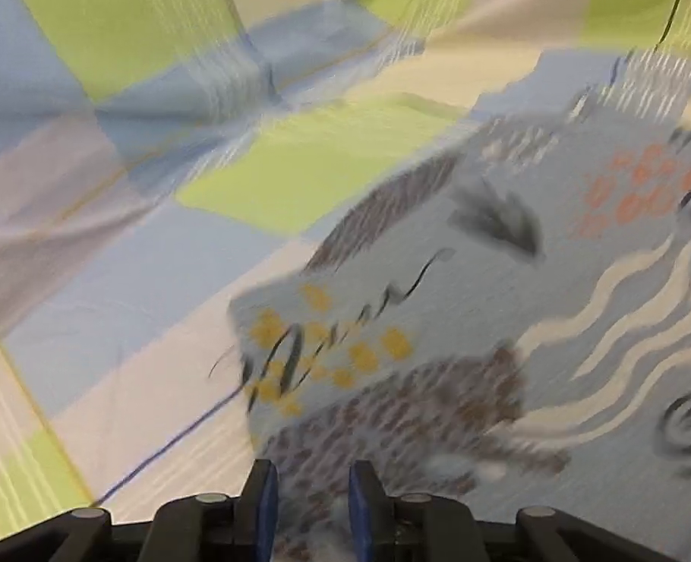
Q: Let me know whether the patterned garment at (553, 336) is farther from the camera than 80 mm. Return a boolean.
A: true
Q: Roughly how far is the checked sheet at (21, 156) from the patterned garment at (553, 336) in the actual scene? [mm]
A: 341 mm or so.
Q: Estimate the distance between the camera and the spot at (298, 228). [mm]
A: It's 319 mm away.
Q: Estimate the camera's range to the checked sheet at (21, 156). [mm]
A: It's 333 mm away.
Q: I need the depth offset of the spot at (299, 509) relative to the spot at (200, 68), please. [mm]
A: Just about -269 mm.
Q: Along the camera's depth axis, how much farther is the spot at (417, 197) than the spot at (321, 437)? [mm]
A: The spot at (417, 197) sits 78 mm further back.
